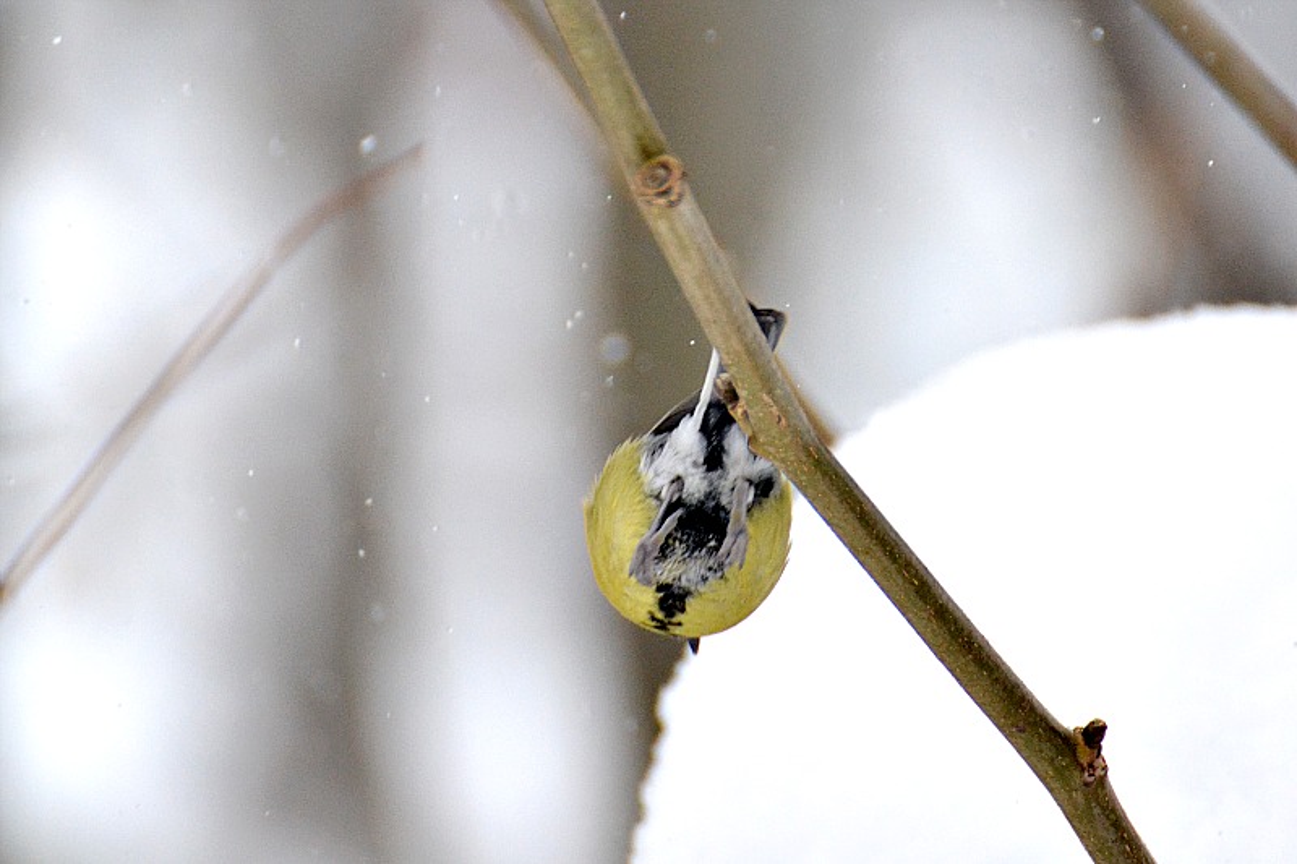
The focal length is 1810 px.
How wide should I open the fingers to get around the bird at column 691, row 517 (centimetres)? around 6.3 centimetres
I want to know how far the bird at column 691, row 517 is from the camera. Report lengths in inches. around 21.5 inches
